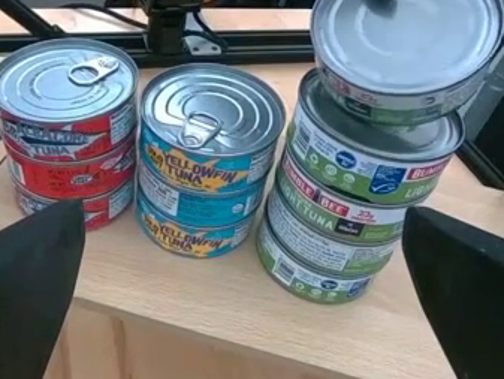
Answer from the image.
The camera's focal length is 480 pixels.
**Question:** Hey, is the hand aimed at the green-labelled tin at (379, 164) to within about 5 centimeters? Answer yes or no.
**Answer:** no

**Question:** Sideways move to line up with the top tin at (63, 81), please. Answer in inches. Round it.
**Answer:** 4 inches to the left

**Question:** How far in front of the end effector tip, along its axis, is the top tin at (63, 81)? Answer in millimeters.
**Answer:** approx. 188 millimeters

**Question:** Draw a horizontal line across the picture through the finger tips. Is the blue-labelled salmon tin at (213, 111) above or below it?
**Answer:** above

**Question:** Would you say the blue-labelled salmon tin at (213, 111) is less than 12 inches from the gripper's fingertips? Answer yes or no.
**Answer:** yes

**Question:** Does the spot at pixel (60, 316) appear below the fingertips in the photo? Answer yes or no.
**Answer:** yes

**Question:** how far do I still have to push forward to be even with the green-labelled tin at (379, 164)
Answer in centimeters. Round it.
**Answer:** approx. 11 centimeters

